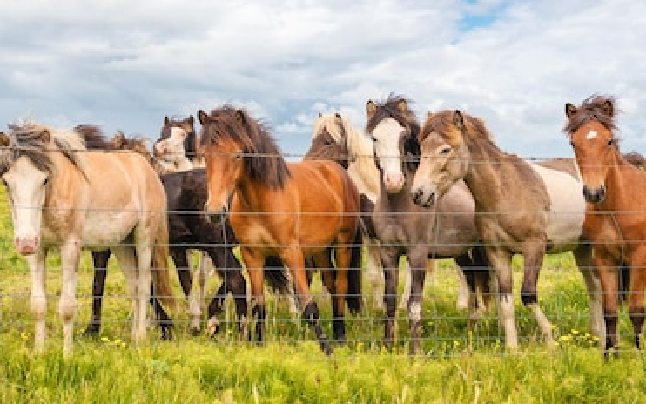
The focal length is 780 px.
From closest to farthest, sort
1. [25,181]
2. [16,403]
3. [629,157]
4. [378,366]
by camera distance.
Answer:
[16,403] < [378,366] < [25,181] < [629,157]

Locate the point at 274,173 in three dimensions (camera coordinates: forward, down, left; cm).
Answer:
(834, -31, 52)

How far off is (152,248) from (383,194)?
307 centimetres

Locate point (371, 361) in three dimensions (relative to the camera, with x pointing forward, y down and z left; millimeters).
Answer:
(6284, 1247, -377)

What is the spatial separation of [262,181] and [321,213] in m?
0.94

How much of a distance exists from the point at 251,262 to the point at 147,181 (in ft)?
6.84

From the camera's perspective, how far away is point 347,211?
9.77 m

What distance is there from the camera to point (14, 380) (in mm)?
5612

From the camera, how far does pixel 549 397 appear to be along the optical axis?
19.0 feet

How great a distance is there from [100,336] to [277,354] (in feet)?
9.48

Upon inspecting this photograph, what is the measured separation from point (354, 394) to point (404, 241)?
3420 millimetres

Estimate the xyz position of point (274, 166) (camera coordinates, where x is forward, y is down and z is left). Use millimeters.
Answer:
(8375, -384, 526)

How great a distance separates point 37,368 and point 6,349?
2.48 feet

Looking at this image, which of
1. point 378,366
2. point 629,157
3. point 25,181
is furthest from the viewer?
point 629,157

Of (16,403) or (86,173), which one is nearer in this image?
(16,403)

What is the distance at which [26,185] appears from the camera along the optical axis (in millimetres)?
7521

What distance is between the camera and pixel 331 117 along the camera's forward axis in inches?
486

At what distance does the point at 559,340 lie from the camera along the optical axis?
842 cm

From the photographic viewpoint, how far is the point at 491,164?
8641 millimetres

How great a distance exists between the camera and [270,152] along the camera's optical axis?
853cm

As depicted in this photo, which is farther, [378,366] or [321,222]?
[321,222]

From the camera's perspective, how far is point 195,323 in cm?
1026
